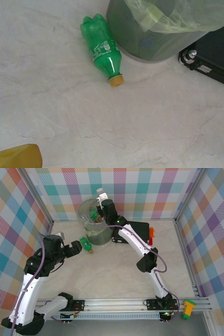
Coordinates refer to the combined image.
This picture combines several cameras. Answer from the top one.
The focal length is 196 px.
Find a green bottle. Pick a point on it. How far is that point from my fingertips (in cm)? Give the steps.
Where the fingertips would meet: at (138, 154), depth ≈ 9.3 cm
Green bottle: at (101, 48), depth ≈ 39.8 cm
Ahead = object depth - fingertip depth = 39.8 - 9.3 = 30.5 cm
Right of the fingertips ≈ -7.3 cm
Down from the fingertips ≈ -10.0 cm
Distance = √(ahead² + right² + down²) = √(30.5² + (-7.3)² + (-10.0)²) = 32.9 cm
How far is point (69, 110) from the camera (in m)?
0.392
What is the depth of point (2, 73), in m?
0.368
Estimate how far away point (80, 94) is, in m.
0.410
